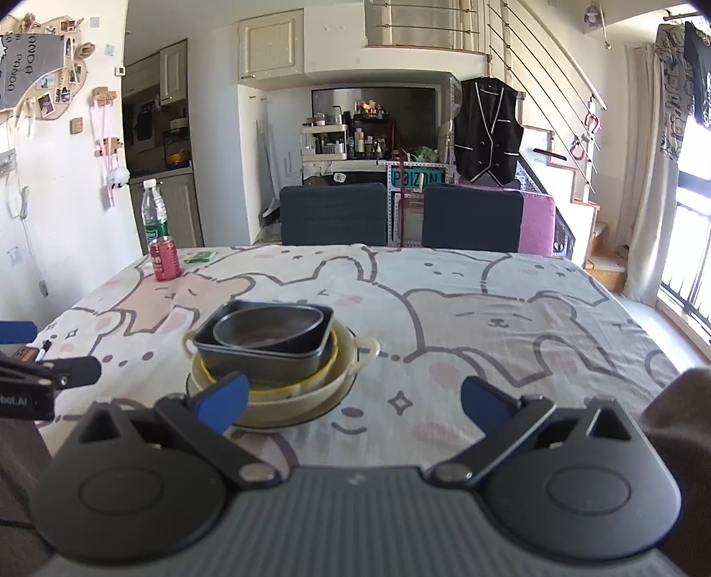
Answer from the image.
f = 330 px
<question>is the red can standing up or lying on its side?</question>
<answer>the red can is standing upright.</answer>
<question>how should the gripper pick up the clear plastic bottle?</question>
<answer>close gently around the middle of its body and keep it upright so it doesn't get crushed or tip over.</answer>
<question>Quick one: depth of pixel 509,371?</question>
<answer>About 15.9 inches</answer>
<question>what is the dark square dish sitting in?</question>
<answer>a stack of cream and yellow bowls</answer>
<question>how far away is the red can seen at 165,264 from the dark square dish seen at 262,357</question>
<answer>About 21.2 inches</answer>
